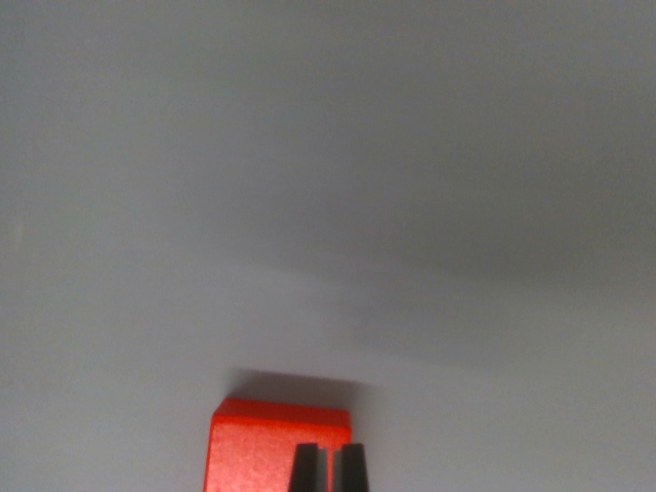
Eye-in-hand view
the red block at column 261, row 451 depth (from camera) (meters) = 0.195
the surface at column 150, row 46 depth (from camera) (meters) = 0.215
depth at the surface at column 339, row 435 (meters) = 0.196
spatial distance the red block at column 261, row 451 to the surface at column 339, row 435 (meters) = 0.025
the surface at column 381, row 97 z-depth (meters) = 0.215
the surface at column 400, row 151 z-depth (meters) = 0.215
